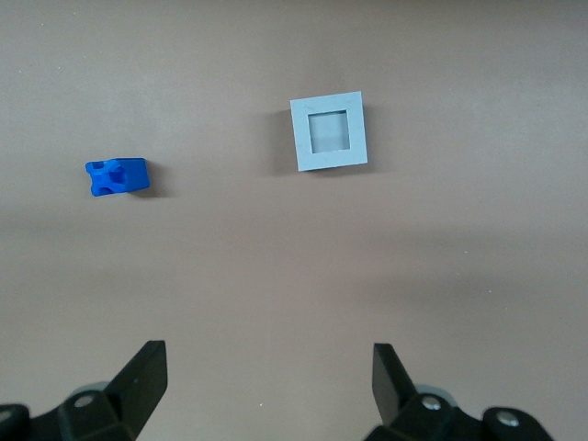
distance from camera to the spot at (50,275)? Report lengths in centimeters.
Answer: 57.0
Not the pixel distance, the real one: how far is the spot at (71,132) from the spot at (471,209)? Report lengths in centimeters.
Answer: 62.4
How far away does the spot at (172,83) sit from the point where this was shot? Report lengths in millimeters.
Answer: 517
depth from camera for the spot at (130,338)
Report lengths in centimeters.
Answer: 58.9
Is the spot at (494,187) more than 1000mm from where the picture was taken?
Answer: No
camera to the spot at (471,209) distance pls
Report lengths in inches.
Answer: 21.5
